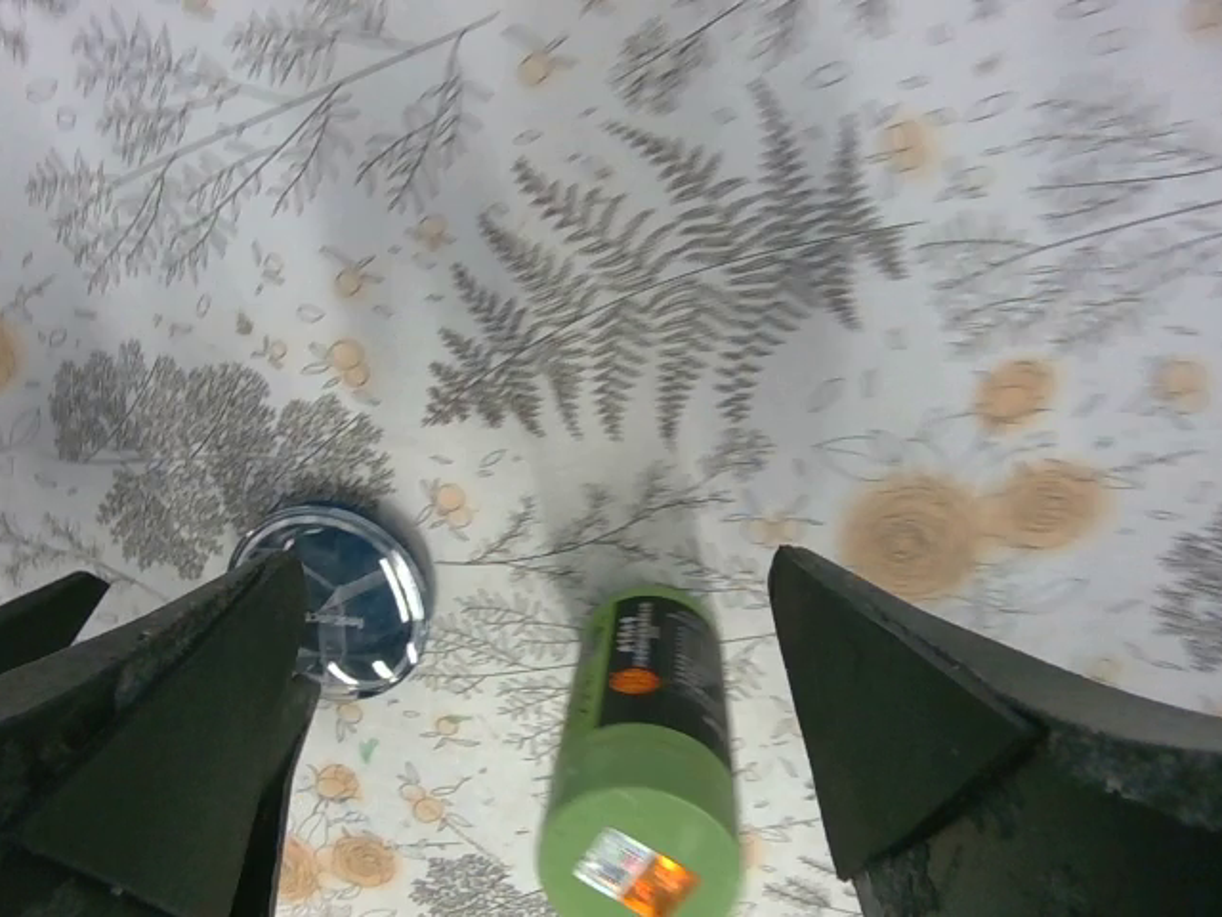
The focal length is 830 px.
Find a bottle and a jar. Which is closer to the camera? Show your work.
Bottle: pixel (642, 747), depth ≈ 19.9 cm
Jar: pixel (337, 595), depth ≈ 29.6 cm
Comparison: 19.9 < 29.6
Closer: bottle
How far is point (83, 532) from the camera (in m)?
0.317
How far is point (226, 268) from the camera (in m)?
0.276
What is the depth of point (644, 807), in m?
0.188
